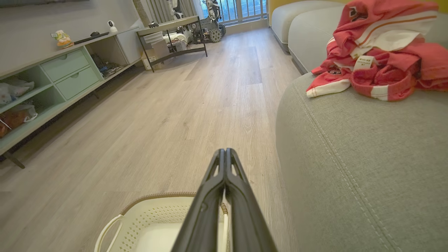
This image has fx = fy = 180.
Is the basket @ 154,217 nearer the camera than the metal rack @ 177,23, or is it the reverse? The basket.
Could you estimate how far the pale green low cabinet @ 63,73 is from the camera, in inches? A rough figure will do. 52 inches.
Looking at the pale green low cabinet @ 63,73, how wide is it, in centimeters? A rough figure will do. 14 centimeters.
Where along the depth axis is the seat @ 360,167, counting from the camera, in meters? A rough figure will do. 0.22 meters.
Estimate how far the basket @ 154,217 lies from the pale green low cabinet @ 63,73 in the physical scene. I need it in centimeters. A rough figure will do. 147 centimeters.
